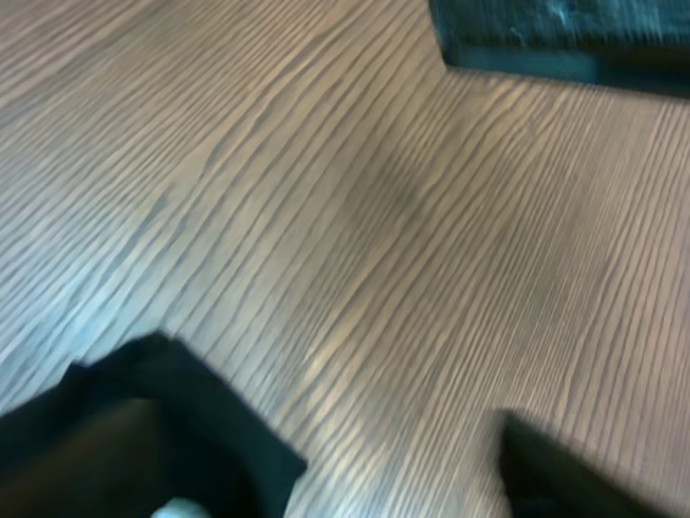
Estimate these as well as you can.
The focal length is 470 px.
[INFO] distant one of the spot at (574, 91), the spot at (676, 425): The spot at (574, 91)
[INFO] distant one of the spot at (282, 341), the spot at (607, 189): The spot at (607, 189)
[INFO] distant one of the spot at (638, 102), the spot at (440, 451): The spot at (638, 102)
